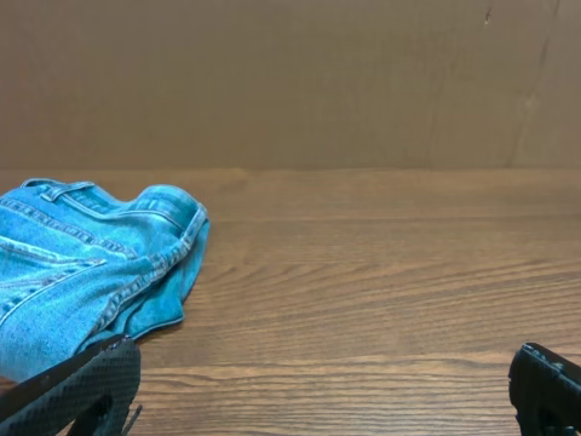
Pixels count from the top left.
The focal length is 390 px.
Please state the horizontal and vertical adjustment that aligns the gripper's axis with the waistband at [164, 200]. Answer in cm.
15.3 cm left, 7.3 cm down
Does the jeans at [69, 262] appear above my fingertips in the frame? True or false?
true
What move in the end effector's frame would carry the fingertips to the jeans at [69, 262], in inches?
8.0 in left, 3.7 in down, 7.4 in forward
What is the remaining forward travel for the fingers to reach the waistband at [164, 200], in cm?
26.5 cm
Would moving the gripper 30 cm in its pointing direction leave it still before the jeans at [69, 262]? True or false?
false
